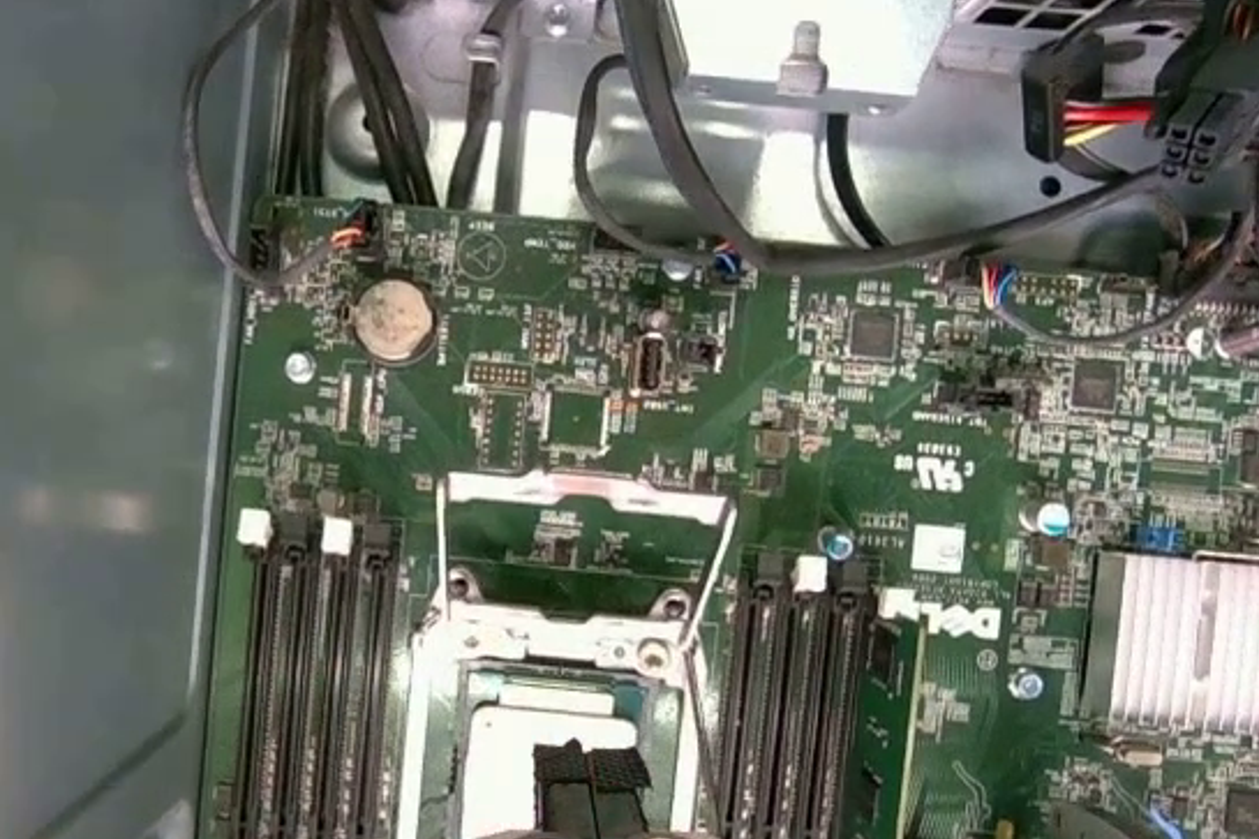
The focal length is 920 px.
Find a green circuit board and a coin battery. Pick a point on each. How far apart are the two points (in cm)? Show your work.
Green circuit board: pixel (835, 442), depth ≈ 23.5 cm
Coin battery: pixel (396, 315), depth ≈ 23.1 cm
Gap in the image plane ≈ 11.7 cm
Depth gap = 23.5 − 23.1 = 0.4 cm
Distance = √(gap in the image plane² + depth gap²) = √(11.7² + 0.4²) = 11.7 cm
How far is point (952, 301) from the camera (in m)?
0.23
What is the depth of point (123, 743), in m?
0.20
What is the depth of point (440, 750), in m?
0.24
